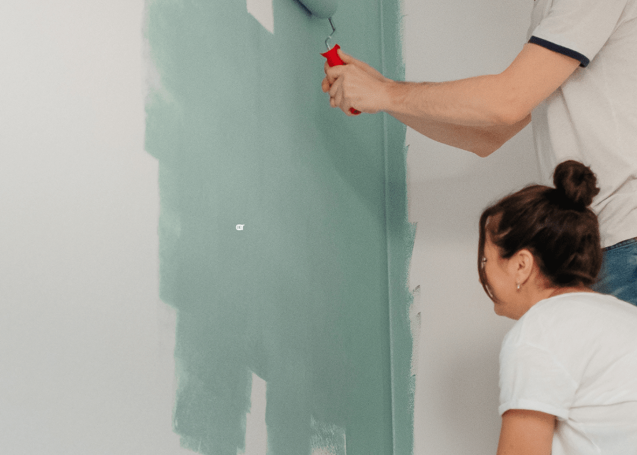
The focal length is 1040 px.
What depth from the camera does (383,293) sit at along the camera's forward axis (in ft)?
7.95

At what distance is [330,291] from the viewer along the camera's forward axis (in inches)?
81.7

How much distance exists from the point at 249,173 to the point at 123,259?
0.45m

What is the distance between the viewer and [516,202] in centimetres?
163

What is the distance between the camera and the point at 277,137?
189cm

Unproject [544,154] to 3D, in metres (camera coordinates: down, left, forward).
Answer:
(-0.14, -0.42, 1.97)

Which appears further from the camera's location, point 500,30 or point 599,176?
point 500,30

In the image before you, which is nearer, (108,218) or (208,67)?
(108,218)

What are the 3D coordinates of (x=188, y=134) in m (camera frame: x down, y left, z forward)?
(-0.14, 0.20, 1.56)

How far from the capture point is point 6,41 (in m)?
1.17

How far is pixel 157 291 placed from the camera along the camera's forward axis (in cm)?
142

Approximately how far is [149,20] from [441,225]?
1.17 m

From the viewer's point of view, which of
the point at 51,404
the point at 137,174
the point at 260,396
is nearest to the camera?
the point at 51,404

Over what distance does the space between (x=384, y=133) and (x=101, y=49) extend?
1262mm

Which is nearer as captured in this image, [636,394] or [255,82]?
[636,394]

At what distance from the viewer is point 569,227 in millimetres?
1607

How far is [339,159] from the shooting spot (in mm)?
2213

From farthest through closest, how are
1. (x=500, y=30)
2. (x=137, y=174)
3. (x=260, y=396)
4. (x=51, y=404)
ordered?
(x=500, y=30)
(x=260, y=396)
(x=137, y=174)
(x=51, y=404)

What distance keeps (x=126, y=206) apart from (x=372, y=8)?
4.45ft

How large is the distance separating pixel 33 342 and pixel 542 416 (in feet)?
2.35

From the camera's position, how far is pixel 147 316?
1.39 metres

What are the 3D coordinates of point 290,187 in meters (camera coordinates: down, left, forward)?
(-0.07, 0.05, 1.93)

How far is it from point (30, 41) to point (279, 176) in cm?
73
